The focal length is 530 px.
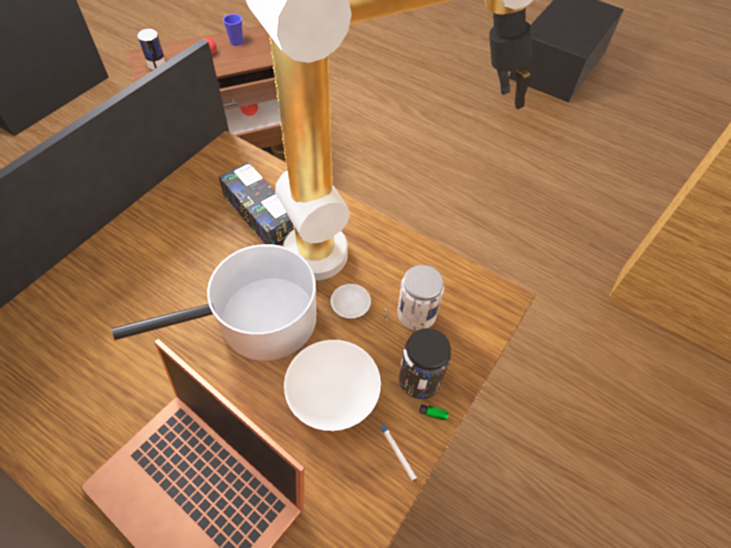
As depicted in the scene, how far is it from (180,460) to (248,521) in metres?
0.160

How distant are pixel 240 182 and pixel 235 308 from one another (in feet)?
0.995

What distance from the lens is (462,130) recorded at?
2.550 m

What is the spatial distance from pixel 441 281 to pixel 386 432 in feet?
0.964

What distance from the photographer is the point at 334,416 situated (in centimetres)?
97.7

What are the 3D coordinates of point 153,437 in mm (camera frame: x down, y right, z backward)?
(288, -373, -938)

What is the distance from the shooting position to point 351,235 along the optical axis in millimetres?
1225

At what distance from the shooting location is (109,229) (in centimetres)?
121.3

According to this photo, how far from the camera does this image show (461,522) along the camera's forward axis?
156.8cm

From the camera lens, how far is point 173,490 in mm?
890

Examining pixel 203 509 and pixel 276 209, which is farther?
pixel 276 209

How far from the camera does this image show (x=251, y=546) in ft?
2.777

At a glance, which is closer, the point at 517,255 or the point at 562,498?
the point at 562,498

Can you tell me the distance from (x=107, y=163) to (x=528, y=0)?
0.888m

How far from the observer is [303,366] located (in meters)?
1.008

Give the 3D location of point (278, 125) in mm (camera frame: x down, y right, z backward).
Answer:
(-541, -318, -1944)

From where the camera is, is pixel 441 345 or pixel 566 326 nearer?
pixel 441 345
